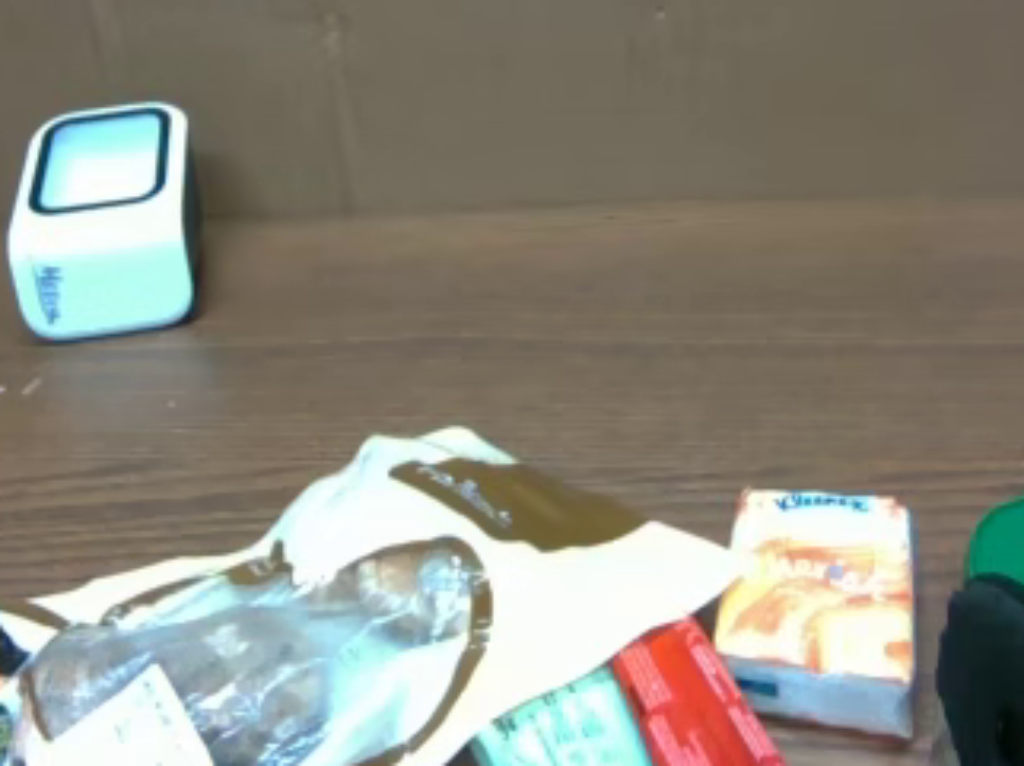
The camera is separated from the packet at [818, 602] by 29.5cm.
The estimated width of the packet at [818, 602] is 5.2cm.
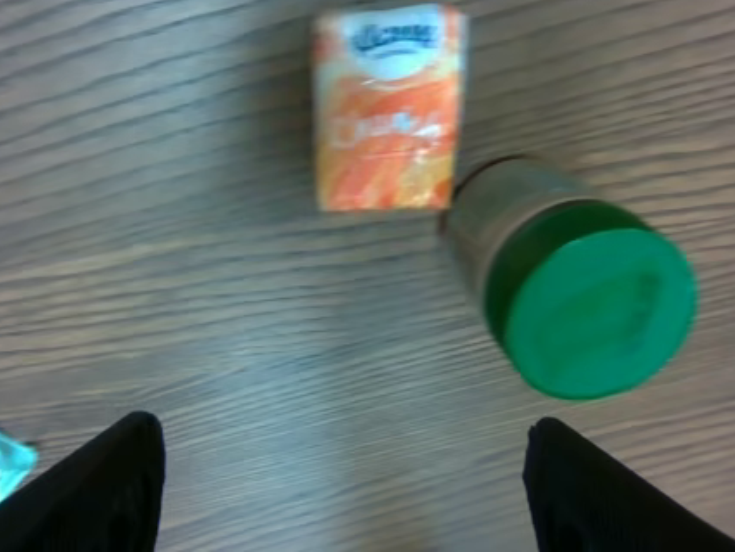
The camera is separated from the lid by 18.1cm.
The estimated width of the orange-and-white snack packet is 5.4cm.
